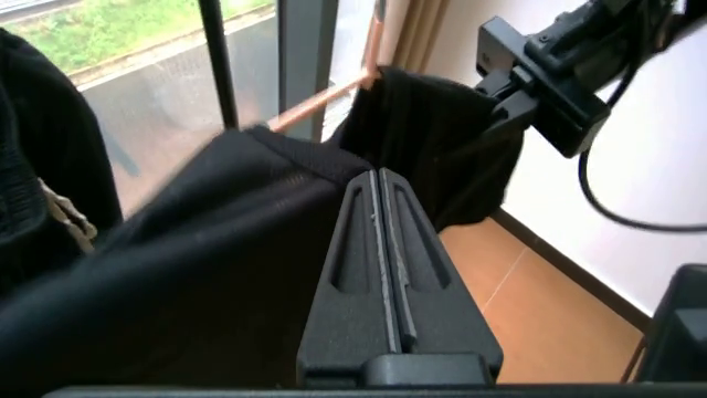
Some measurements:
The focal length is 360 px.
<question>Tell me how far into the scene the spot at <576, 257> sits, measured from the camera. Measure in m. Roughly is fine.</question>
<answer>Roughly 1.45 m.</answer>
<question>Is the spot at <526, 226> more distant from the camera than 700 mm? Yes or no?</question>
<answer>Yes.</answer>
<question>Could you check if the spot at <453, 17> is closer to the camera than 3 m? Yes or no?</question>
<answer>Yes.</answer>
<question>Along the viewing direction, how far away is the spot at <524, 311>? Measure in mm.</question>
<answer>Roughly 1375 mm.</answer>
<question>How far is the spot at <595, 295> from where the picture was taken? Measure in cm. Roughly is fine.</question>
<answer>Roughly 144 cm.</answer>
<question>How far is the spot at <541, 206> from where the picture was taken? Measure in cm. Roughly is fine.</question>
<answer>Roughly 145 cm.</answer>
